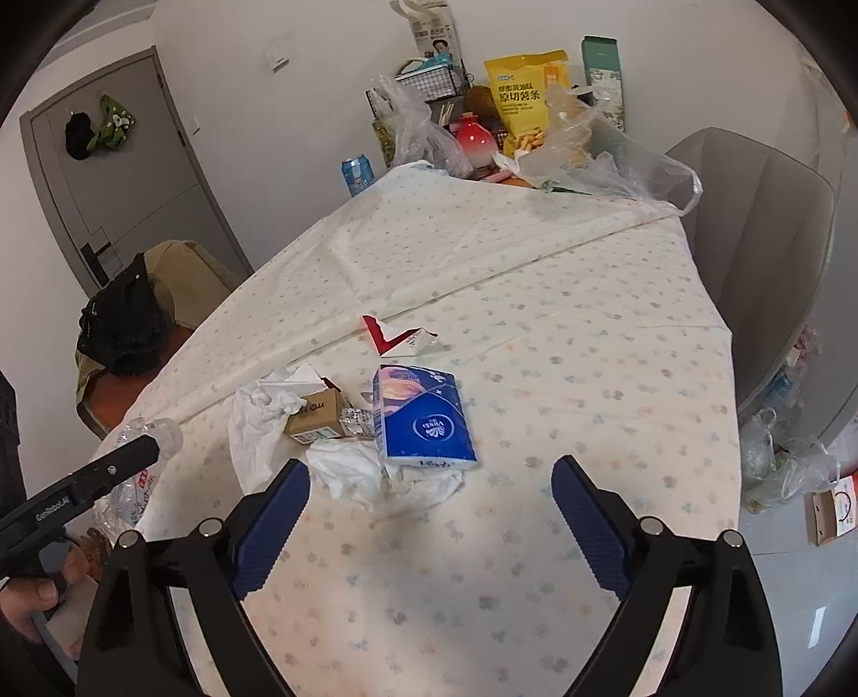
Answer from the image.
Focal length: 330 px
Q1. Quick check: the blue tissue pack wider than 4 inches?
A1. No.

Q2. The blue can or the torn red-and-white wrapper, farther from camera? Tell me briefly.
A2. The blue can, I'd say.

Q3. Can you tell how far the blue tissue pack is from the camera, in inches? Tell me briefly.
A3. Close to 7.5 inches.

